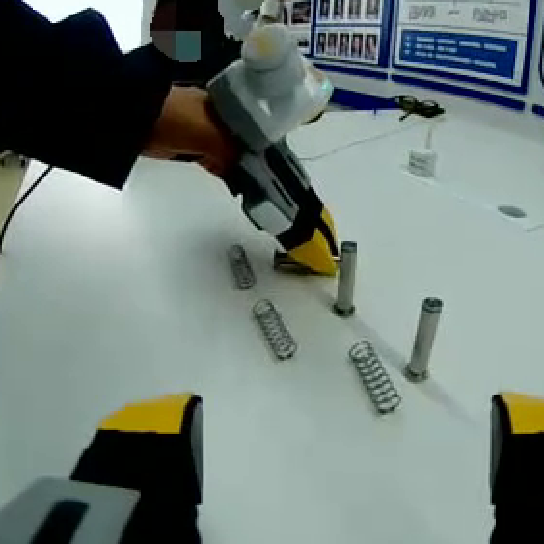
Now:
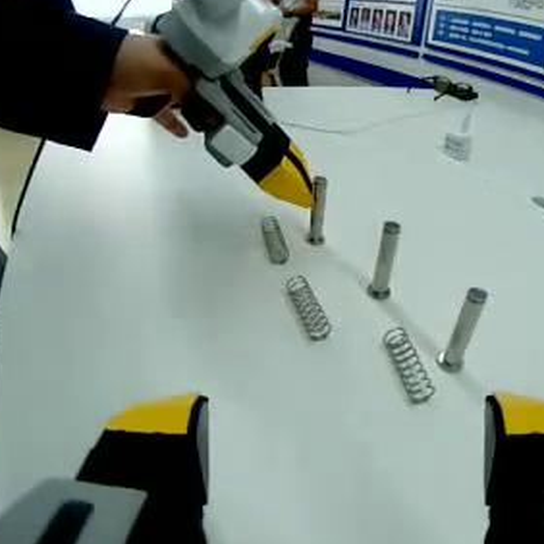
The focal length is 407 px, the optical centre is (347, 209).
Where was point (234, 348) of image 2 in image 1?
[205, 371]
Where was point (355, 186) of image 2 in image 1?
hidden
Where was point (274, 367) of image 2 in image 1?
[244, 387]
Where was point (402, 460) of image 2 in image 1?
[370, 468]
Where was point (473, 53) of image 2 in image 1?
[440, 69]
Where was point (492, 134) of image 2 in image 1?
[458, 148]
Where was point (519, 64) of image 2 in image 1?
[487, 77]
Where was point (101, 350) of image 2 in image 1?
[80, 379]
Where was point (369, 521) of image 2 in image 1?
[339, 528]
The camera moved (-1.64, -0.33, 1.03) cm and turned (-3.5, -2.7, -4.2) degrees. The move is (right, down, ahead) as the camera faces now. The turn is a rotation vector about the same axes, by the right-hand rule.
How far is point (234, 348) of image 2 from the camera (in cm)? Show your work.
In image 1: (205, 371)
Lens distortion: too large to triangulate
Depth by eye ~ 22.7 cm
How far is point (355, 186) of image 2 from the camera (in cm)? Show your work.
In image 1: hidden, so can't triangulate
Depth by eye ~ 46.7 cm
